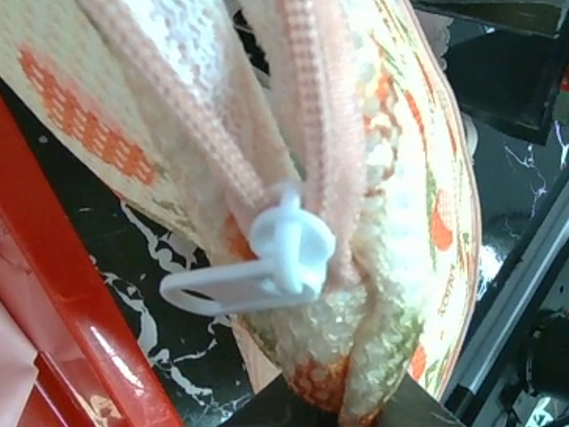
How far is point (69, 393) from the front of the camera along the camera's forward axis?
225 millimetres

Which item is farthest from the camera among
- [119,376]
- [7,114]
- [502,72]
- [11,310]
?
[502,72]

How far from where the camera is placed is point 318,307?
3.20 inches

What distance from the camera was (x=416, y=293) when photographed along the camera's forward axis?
82mm

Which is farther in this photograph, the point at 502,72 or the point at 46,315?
the point at 502,72

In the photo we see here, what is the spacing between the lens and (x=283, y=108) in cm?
7.8

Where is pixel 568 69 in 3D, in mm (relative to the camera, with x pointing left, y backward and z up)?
(-125, -259, 64)

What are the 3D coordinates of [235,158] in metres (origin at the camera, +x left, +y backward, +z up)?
(0.006, -0.078, 0.007)

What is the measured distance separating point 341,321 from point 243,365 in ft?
0.74

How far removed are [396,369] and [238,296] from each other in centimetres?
2.4

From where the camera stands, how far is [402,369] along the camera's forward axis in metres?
0.09

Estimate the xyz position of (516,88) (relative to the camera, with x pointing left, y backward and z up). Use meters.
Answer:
(-0.113, -0.290, 0.061)

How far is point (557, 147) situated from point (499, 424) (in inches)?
8.57

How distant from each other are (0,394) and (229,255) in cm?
14.5

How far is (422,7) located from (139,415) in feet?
0.64

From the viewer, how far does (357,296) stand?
8.1 centimetres

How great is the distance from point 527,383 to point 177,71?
0.44 metres

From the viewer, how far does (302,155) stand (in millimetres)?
78

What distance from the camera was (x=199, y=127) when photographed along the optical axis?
7.6 centimetres

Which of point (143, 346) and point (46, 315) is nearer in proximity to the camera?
point (46, 315)

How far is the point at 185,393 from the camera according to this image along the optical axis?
0.28 metres

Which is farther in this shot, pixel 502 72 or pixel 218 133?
pixel 502 72

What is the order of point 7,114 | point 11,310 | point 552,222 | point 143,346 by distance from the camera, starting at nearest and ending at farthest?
point 7,114
point 11,310
point 143,346
point 552,222
